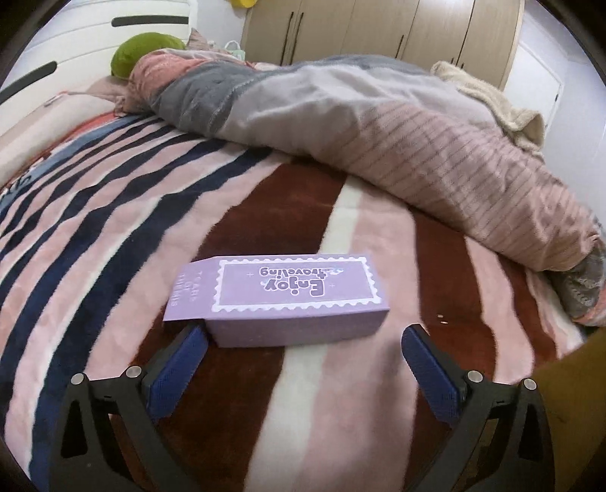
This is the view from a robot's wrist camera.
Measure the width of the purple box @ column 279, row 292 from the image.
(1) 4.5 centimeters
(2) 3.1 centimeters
(1) 4.5 centimeters
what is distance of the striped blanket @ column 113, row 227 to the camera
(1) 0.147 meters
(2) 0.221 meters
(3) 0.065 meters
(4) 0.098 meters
(1) 0.147 meters
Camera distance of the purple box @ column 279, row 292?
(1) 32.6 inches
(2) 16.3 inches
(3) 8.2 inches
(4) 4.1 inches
(4) 4.1 inches
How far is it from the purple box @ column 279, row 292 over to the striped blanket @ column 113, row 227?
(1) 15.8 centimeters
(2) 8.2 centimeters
(1) 15.8 centimeters
